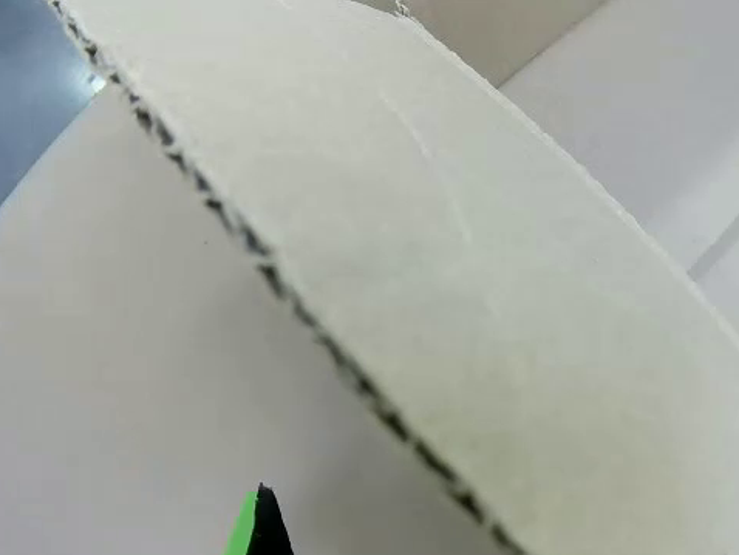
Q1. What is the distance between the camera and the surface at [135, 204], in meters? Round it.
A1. Roughly 0.30 m.

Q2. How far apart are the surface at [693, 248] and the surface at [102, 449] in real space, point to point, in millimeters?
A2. The distance is about 319 mm.

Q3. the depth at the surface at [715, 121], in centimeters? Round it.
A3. The surface at [715, 121] sits about 23 cm away.

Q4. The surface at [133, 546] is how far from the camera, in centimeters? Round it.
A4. Approximately 26 cm.

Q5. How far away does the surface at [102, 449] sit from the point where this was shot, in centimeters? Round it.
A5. It's about 28 cm away.

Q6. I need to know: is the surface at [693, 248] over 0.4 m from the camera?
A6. No.

